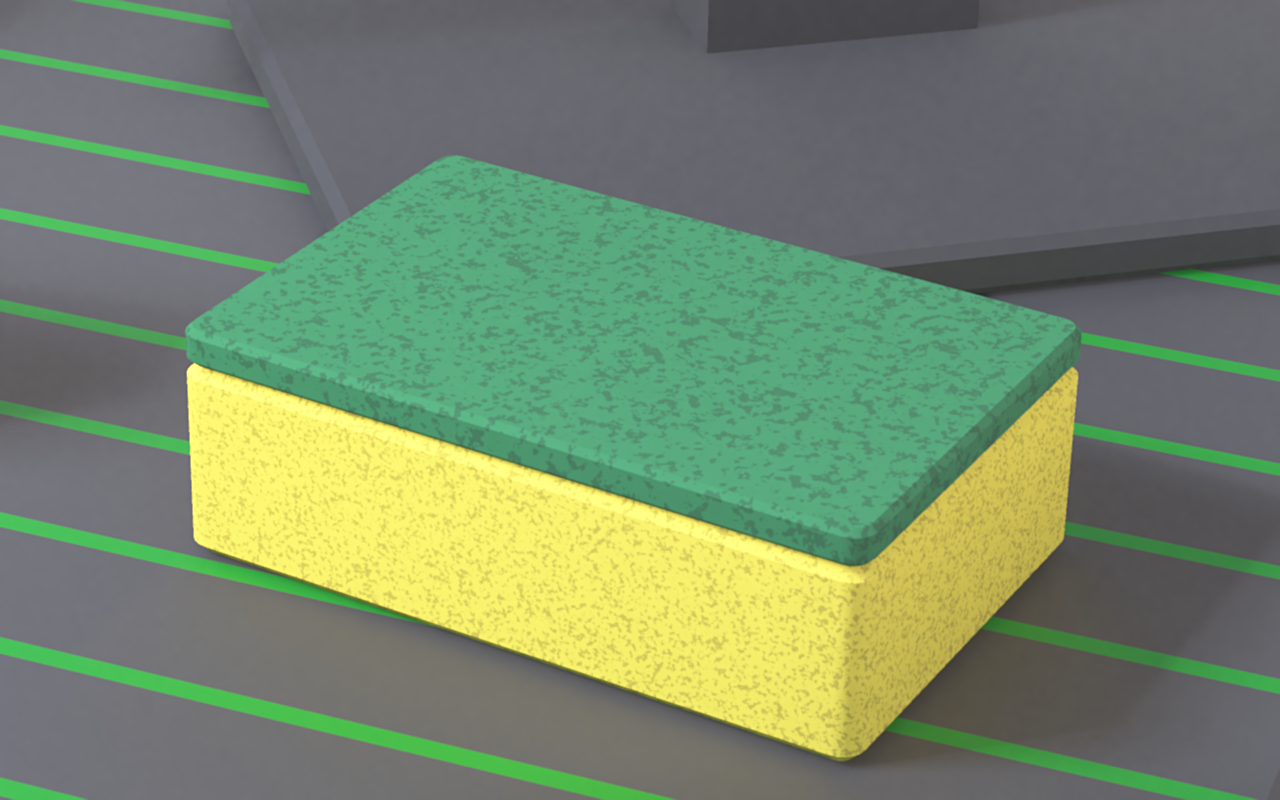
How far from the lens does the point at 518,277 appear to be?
55.8 cm

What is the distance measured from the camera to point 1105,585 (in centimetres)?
55.7

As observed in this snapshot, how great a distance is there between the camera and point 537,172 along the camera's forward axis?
0.658m

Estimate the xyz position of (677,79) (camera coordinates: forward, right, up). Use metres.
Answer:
(0.695, 0.007, 0.060)

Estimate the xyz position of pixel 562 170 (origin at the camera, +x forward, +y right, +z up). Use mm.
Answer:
(659, -14, 41)

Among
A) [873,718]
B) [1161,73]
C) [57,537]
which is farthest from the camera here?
[1161,73]

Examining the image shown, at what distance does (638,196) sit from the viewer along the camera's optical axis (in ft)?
2.132

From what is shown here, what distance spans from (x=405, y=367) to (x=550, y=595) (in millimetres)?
39

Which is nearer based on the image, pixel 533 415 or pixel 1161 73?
pixel 533 415

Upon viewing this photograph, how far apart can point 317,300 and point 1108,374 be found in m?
0.143

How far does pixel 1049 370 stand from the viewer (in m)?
0.539

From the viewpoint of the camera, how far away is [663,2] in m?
0.728

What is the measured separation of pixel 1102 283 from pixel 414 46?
145 mm

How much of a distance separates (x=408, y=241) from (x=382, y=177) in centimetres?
8.8

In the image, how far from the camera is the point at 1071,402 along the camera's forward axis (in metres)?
0.552

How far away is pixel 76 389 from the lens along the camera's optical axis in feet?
1.982

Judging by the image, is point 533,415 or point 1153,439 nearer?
point 533,415
